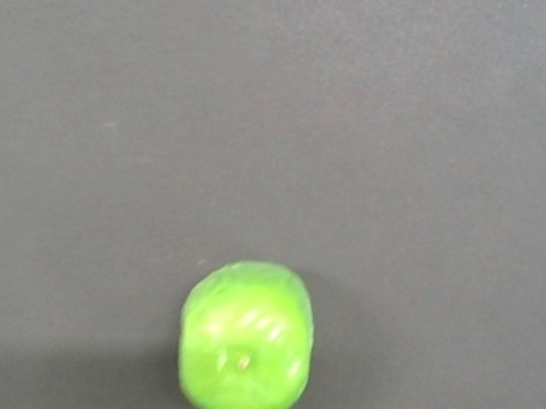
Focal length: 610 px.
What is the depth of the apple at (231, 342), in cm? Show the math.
Real size ≈ 5.8 cm
Opposite edges: (178, 338), (311, 348)
Size in the image = sqrt((311 - 178)^2 + (348 - 338)^2) = 133 px
Depth = focal length * real size / size in the image = 610 * 5.8 / 133 = 26.6 cm
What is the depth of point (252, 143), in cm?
31.3
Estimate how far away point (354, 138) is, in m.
0.313
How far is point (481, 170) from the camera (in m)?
0.314
